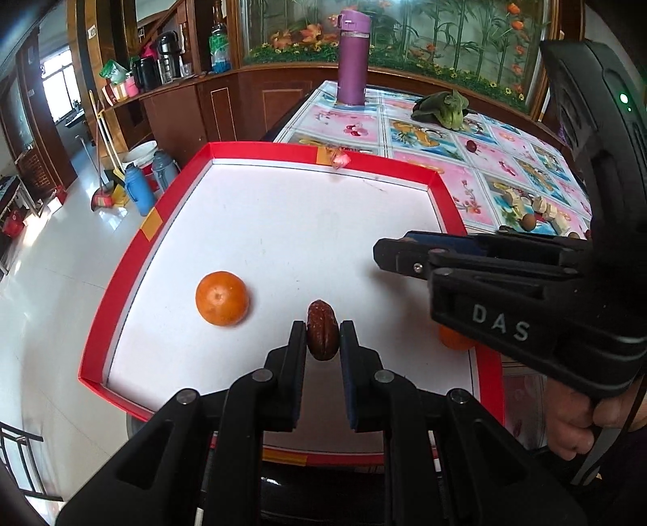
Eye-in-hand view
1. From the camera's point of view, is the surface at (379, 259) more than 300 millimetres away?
nope
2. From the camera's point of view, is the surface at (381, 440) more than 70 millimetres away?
yep
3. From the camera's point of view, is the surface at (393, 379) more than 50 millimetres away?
yep
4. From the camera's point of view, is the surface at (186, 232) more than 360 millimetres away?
nope
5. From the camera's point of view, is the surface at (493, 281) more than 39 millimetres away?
yep
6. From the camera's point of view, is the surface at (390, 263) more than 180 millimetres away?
nope
